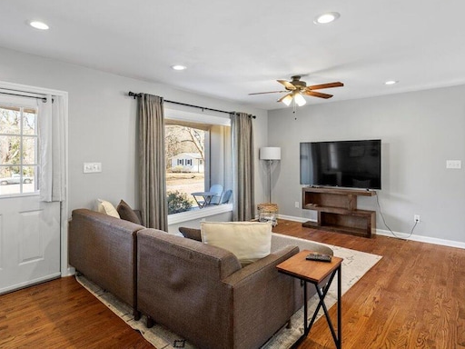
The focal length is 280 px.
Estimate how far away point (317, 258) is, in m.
2.062
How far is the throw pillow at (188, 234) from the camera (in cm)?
251.4
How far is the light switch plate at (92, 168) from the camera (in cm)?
345.3
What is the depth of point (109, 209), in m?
3.070
